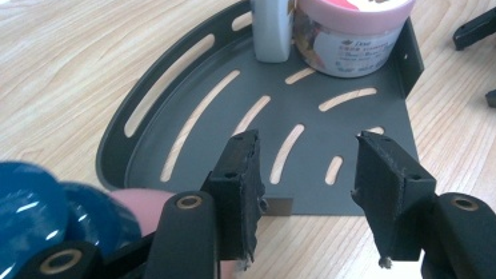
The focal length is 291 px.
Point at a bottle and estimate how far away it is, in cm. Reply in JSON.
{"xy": [271, 26], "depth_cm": 22.0}
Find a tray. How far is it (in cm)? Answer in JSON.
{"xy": [392, 111], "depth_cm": 24.5}
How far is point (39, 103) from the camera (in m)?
0.245
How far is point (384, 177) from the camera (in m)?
0.084
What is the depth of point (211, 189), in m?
0.076
